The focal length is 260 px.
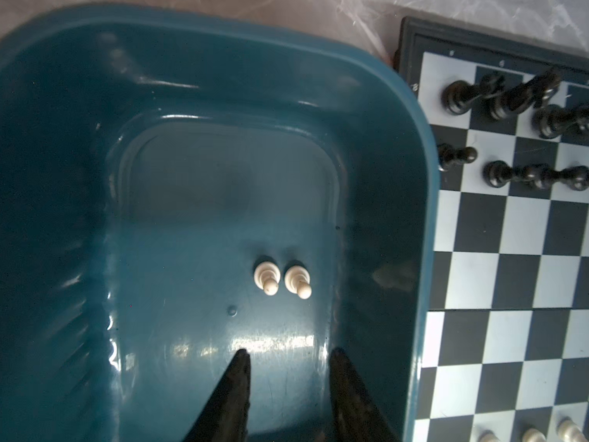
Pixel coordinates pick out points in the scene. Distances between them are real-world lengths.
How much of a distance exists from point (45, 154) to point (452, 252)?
0.701 feet

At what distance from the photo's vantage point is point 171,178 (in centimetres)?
14.4

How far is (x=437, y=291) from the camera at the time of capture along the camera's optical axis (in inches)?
6.67

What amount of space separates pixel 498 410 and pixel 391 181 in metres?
0.19

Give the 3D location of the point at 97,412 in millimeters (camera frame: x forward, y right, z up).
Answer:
(145, -109, -99)

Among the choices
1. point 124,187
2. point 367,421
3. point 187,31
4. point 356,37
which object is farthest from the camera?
point 356,37

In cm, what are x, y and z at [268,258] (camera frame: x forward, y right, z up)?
(16.1, -1.6, -2.1)

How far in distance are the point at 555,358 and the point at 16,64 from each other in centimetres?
33.1

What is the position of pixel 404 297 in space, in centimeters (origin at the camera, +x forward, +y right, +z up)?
(12.0, 5.0, -3.2)

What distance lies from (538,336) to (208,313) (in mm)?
231

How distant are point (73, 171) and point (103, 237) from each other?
0.04 meters

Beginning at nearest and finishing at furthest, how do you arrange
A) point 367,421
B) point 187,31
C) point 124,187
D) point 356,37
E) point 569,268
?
point 367,421
point 187,31
point 124,187
point 356,37
point 569,268

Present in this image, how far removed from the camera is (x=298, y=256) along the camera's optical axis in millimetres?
164

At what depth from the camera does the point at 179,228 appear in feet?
0.49

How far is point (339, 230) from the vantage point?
0.546 ft

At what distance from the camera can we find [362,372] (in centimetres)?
15.0

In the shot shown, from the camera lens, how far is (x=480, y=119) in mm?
161

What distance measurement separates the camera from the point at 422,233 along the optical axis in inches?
4.34

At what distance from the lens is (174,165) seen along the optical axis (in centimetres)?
14.3

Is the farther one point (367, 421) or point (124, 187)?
point (124, 187)

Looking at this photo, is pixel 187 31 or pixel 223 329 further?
pixel 223 329

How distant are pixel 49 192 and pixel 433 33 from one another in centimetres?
20.4
